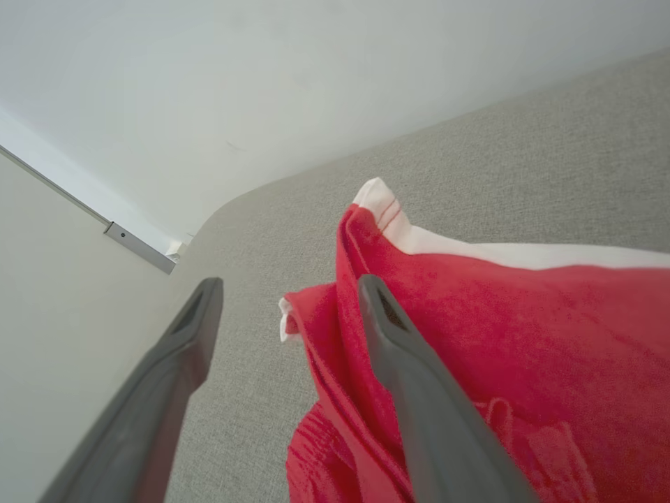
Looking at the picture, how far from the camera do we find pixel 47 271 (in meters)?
0.78

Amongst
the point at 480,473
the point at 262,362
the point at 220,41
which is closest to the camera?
the point at 480,473

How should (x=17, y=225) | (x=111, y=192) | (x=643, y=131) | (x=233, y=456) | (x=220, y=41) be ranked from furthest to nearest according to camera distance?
(x=111, y=192) > (x=17, y=225) > (x=220, y=41) > (x=233, y=456) > (x=643, y=131)

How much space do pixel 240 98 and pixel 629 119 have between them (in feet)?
1.62

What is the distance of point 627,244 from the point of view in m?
0.15

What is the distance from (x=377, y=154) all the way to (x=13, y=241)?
877mm

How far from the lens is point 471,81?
428 mm

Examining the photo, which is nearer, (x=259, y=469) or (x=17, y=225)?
(x=259, y=469)

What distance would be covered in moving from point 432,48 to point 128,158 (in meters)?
0.68

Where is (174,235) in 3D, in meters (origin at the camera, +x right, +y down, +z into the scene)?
(-0.468, -0.047, 0.970)

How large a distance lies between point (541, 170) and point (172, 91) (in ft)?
1.90

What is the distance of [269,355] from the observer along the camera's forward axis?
0.26 metres

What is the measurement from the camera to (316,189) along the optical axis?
40.5 cm

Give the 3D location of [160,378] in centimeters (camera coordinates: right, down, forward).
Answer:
(-3.7, 2.7, 6.8)

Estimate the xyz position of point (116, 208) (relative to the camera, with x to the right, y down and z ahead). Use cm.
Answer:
(-60.6, -12.2, 91.1)

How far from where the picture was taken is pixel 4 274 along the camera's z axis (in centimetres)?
70.4

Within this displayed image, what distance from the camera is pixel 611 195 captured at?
17.3 centimetres

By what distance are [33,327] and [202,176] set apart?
1.830 ft

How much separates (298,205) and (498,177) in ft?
0.76

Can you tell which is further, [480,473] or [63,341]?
[63,341]

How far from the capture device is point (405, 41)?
0.42 m

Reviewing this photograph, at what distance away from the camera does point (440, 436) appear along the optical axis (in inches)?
2.50

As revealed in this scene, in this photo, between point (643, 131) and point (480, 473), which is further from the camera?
point (643, 131)
